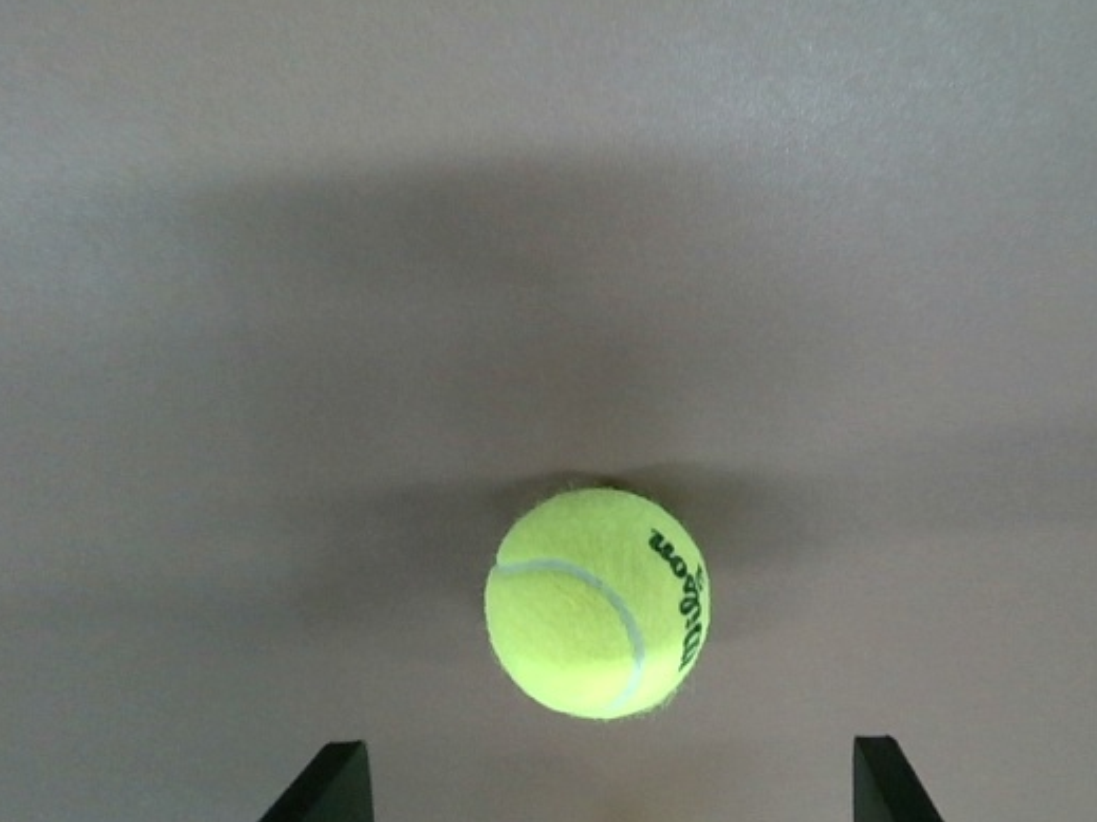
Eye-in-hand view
grip width for the fuzzy yellow tennis ball near (599, 580) = 6.5 centimeters
camera depth of the fuzzy yellow tennis ball near (599, 580) = 22.4 centimeters
